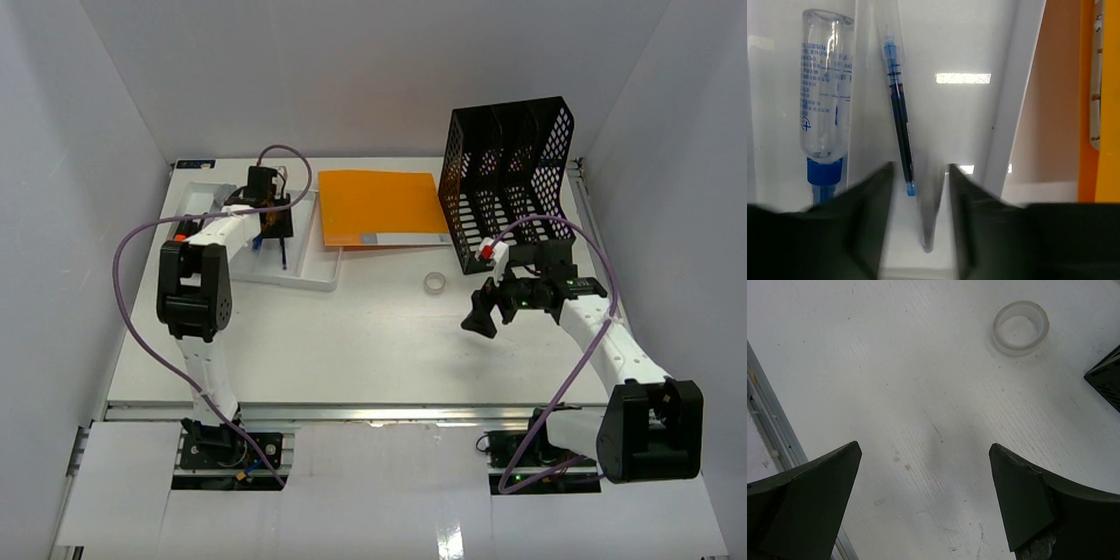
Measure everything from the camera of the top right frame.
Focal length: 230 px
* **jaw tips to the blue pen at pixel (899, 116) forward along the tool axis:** 3 centimetres
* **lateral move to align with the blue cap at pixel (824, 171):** 6 centimetres left
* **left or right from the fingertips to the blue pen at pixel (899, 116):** Left
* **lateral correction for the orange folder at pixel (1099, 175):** Right
